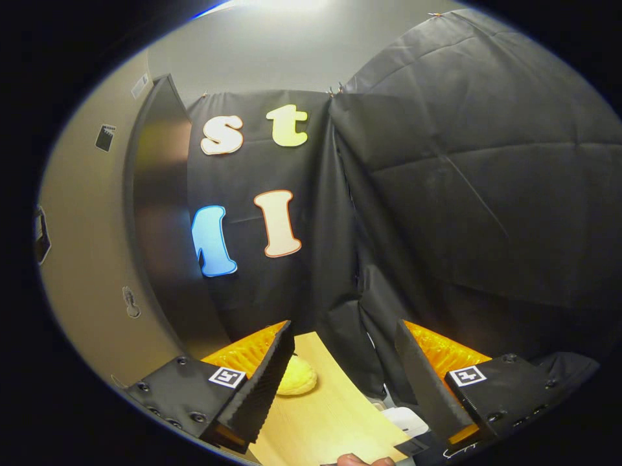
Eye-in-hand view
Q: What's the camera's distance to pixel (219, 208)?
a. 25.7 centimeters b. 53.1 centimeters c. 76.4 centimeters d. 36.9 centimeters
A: c.
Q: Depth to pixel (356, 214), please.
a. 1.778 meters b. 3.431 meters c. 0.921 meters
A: c.
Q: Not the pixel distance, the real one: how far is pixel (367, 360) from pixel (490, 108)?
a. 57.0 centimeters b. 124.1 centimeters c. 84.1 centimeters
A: b.
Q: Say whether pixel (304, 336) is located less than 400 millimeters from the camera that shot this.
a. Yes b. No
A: b.
